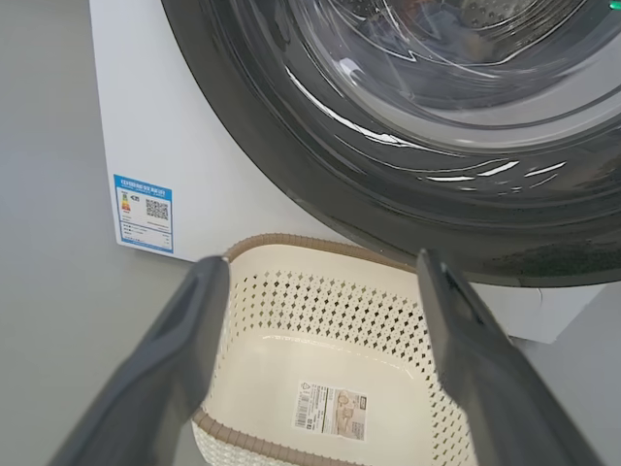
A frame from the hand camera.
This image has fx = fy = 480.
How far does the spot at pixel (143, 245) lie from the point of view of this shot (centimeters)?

58.6 centimeters

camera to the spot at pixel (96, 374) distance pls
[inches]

19.6 inches

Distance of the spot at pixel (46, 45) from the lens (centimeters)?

90.3 centimeters

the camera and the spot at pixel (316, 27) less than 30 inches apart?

Yep

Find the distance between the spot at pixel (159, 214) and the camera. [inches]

21.3 inches

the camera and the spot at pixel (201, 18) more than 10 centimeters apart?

Yep

